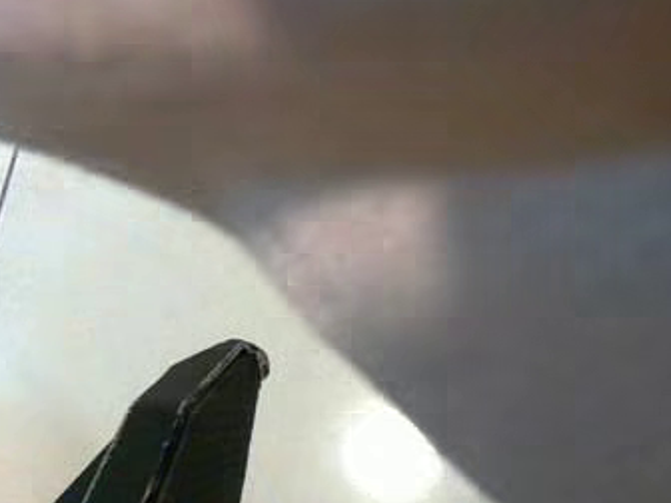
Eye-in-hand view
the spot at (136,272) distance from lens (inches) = 25
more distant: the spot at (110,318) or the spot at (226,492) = spot at (110,318)
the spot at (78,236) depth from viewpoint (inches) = 26
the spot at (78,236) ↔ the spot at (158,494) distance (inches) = 24
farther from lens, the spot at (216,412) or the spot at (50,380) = spot at (50,380)
